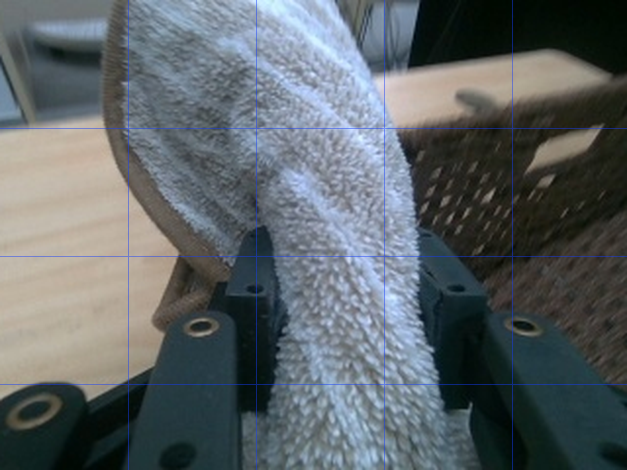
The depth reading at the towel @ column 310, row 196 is 8.6 centimeters.
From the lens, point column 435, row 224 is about 21.9 centimeters away.
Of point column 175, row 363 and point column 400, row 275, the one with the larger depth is point column 400, row 275.
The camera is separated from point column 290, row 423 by 7.0 centimeters.
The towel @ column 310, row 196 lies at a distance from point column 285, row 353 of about 3.1 centimeters.
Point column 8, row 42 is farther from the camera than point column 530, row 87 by 63.9 centimeters.
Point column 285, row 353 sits 7.7 centimeters from the camera.
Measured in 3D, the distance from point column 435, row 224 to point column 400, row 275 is 14.4 centimeters.
